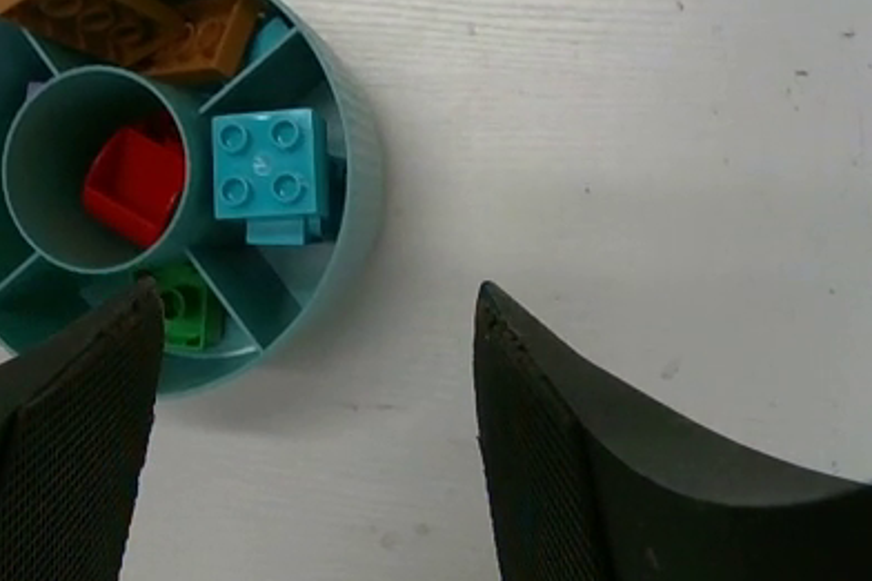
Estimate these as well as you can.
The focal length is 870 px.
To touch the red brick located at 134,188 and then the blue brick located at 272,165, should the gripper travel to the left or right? right
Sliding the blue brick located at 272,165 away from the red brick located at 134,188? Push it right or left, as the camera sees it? right
